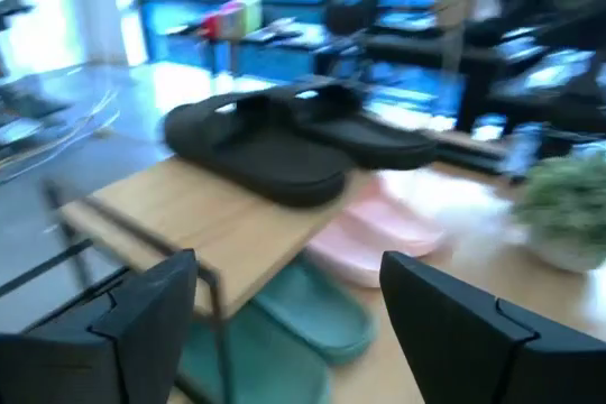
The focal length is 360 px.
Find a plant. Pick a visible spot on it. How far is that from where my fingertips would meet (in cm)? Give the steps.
Where the fingertips would meet: pixel (291, 268), depth ≈ 11.0 cm
Plant: pixel (565, 205), depth ≈ 39.4 cm
Ahead = object depth - fingertip depth = 39.4 - 11.0 = 28.4 cm
Right of the fingertips ≈ 32.7 cm
Down from the fingertips ≈ -1.8 cm
Total distance = √(ahead² + right² + down²) = √(28.4² + 32.7² + (-1.8)²) = 43.3 cm
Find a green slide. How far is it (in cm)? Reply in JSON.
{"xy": [313, 308], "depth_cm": 37.7}
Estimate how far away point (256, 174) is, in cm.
32.0
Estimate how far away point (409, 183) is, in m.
0.629
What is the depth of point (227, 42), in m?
3.361
